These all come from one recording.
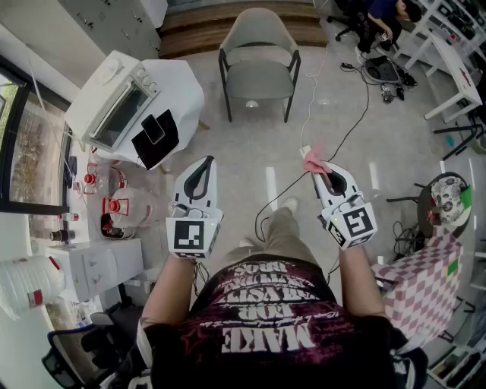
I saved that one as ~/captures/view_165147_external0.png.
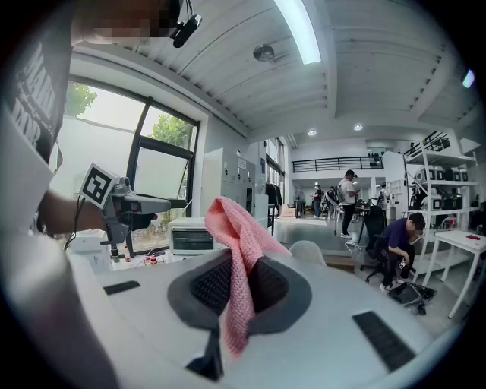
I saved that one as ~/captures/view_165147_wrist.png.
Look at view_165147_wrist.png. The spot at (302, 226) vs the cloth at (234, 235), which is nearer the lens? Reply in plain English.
The cloth at (234, 235), by the look of it.
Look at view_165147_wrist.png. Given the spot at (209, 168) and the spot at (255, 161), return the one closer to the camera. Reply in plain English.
The spot at (209, 168) is closer to the camera.
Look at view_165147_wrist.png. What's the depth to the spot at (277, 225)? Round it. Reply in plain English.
Depth: 3.7 m.
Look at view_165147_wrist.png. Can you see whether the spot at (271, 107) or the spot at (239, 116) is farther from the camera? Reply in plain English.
The spot at (239, 116).
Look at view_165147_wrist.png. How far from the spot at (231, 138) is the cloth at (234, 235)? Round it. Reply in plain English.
Roughly 2.4 m in a straight line.
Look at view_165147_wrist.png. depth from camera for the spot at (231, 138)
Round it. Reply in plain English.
Estimated at 2.2 m.
